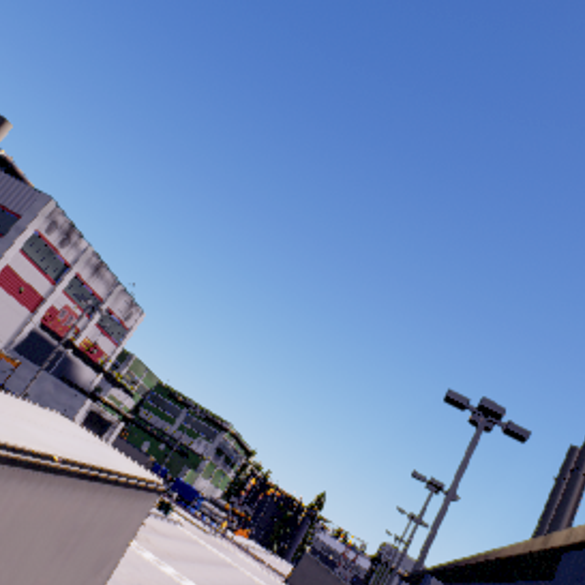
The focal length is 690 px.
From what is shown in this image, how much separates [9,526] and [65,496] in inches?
41.9

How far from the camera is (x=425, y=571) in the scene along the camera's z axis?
10.0m

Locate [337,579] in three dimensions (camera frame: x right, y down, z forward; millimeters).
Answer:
(3568, 21580, 55862)

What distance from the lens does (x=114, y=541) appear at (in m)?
12.6

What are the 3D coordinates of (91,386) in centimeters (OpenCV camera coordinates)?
(-1983, 877, 7018)

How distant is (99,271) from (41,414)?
50.6 m

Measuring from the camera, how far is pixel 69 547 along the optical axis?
36.0ft

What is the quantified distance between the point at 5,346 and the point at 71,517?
48154 millimetres

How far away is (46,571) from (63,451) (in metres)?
1.93

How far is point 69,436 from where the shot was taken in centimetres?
1199

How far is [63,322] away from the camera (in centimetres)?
6025

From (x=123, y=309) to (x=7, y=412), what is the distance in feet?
196

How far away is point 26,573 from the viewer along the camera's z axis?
10050mm

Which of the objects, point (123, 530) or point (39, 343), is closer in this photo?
point (123, 530)

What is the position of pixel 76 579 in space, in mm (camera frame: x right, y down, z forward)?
(-3473, 4521, 11854)

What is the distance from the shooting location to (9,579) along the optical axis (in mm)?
9674

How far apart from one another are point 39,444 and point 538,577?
22.7 ft

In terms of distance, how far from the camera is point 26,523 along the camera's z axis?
30.6ft

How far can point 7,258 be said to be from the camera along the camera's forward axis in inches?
1943
